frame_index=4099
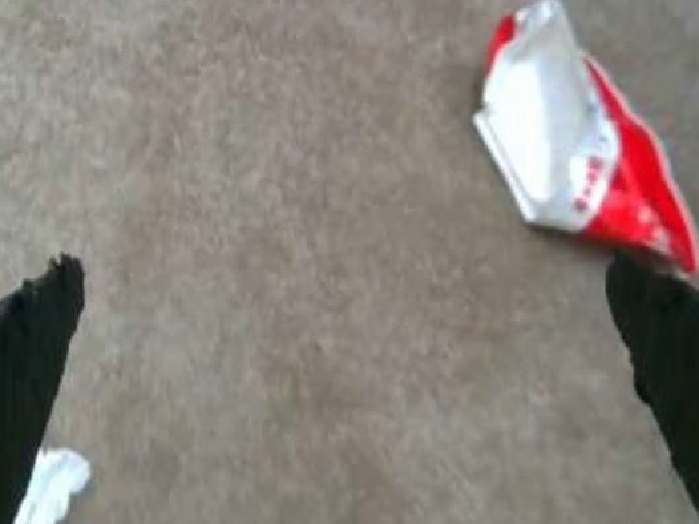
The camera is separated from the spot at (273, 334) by 34 centimetres.
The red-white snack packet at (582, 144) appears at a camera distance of 37 centimetres.
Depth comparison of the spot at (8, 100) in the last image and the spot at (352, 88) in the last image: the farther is the spot at (352, 88) in the last image.
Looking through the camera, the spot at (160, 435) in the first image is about 30 centimetres away.
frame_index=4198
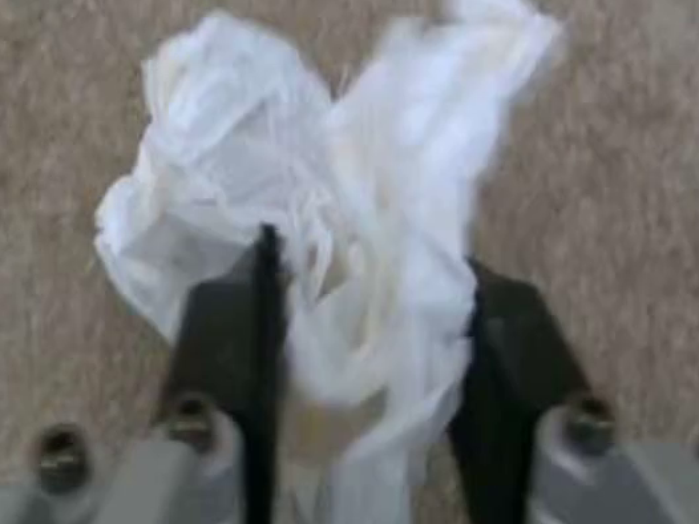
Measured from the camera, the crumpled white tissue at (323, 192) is 12 centimetres away.
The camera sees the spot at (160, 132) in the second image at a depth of 12 centimetres.
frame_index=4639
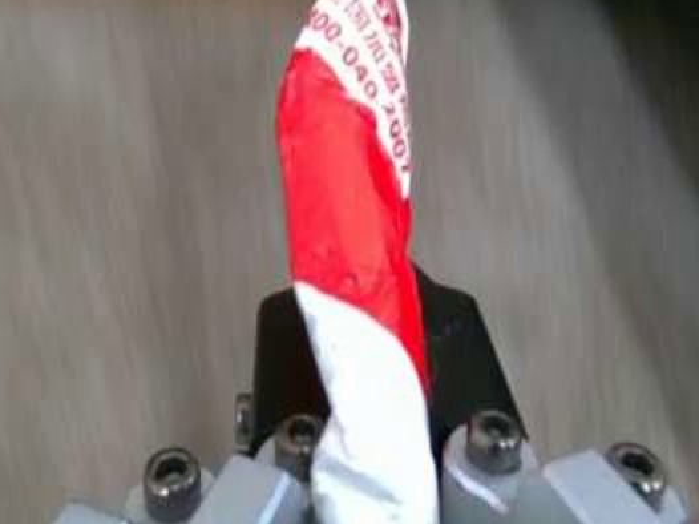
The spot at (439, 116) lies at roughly 45 centimetres from the camera.
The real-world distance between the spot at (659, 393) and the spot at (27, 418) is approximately 36 centimetres.
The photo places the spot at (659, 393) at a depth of 41 centimetres.
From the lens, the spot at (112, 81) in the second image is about 14 centimetres away.
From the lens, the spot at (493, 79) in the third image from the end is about 42 centimetres away.
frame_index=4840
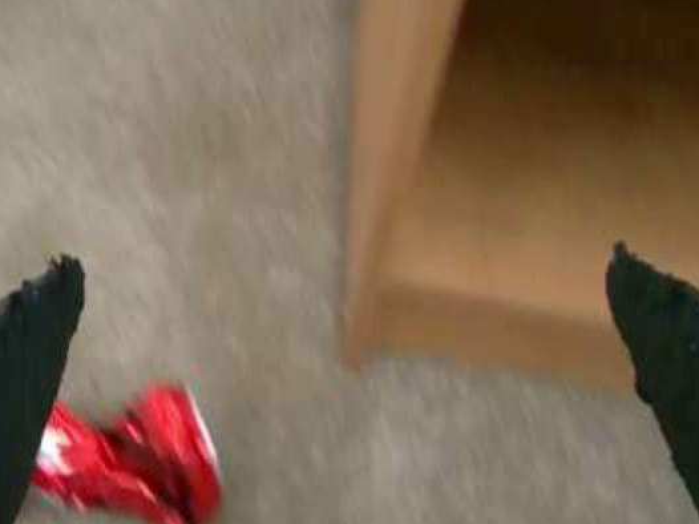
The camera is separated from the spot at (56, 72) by 51 centimetres.
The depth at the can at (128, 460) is 33 centimetres.
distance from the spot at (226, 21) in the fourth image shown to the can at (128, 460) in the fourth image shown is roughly 34 centimetres
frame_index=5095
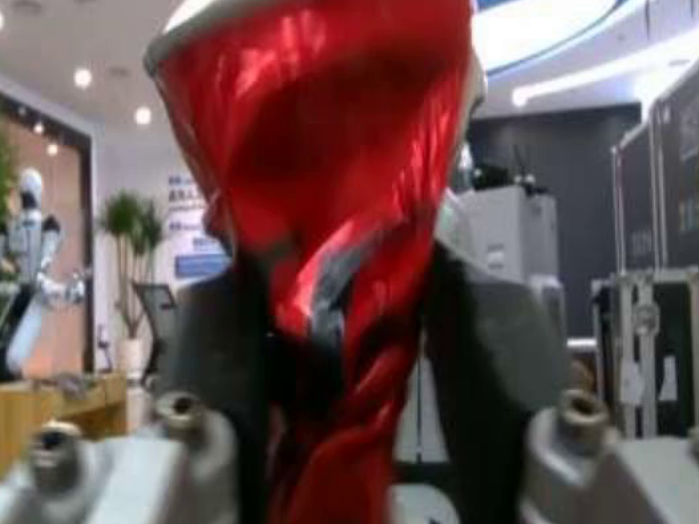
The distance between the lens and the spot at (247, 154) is 11 centimetres.
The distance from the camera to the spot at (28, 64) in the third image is 34 centimetres.
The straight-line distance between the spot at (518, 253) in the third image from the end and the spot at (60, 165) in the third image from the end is 28 centimetres.
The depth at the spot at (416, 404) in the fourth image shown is 42 centimetres.
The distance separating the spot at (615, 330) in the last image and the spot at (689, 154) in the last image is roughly 71 centimetres.
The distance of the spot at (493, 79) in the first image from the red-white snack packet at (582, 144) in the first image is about 7 centimetres.
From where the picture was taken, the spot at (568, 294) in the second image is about 14 centimetres away.
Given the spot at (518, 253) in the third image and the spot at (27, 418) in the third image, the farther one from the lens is the spot at (518, 253) in the third image.
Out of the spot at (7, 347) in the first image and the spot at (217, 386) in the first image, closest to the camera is the spot at (7, 347) in the first image.
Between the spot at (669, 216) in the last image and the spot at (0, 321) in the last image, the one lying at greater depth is the spot at (0, 321) in the last image.
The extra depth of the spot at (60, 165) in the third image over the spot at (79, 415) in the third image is 5 centimetres.
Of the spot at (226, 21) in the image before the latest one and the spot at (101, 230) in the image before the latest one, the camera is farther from the spot at (226, 21) in the image before the latest one.
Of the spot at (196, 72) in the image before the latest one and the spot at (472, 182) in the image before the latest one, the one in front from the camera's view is the spot at (472, 182) in the image before the latest one.
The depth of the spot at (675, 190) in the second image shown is 15 centimetres.
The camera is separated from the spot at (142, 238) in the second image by 12 centimetres.
